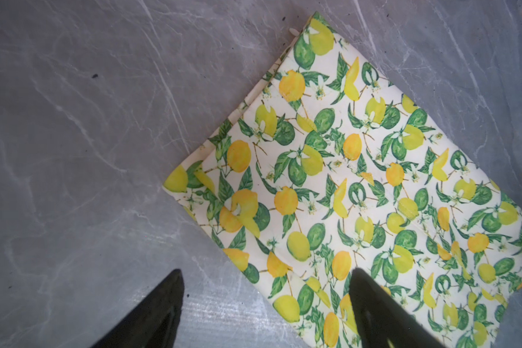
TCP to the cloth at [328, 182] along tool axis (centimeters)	9.2
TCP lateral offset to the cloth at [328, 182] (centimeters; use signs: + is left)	-5.2
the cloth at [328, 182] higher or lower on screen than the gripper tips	higher
